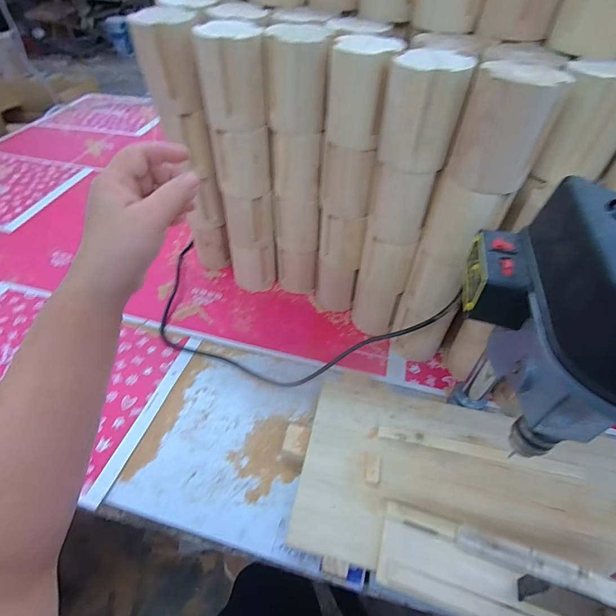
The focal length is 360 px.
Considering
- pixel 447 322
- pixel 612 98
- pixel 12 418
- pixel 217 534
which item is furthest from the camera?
pixel 447 322

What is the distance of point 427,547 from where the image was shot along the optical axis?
0.373 metres

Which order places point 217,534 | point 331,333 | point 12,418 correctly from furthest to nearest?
point 331,333, point 217,534, point 12,418

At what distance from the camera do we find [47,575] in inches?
8.82

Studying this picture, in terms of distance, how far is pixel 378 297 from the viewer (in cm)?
56.8

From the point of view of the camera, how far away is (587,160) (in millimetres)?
369

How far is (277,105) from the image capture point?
459 mm

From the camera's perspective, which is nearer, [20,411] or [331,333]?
[20,411]

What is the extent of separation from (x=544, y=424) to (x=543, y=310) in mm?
90

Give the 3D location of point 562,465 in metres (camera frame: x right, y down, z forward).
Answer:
(0.313, 0.194, 0.446)

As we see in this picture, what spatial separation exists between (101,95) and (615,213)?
162.6cm

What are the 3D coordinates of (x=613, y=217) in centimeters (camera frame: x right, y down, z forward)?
(19.9, -5.9, 23.6)

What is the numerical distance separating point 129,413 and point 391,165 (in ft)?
1.548

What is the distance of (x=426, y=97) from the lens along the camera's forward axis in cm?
34.6

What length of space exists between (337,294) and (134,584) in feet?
3.044

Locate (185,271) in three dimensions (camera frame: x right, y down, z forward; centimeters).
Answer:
(-24.0, -7.2, 71.0)

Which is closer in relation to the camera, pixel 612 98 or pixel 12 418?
pixel 12 418

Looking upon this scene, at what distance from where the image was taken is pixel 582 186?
0.263 metres

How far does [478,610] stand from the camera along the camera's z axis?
343 millimetres

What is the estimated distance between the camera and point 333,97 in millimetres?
420

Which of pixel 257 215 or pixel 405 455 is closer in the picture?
pixel 405 455

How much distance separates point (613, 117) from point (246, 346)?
1.720 ft

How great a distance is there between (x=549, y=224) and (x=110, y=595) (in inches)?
48.03
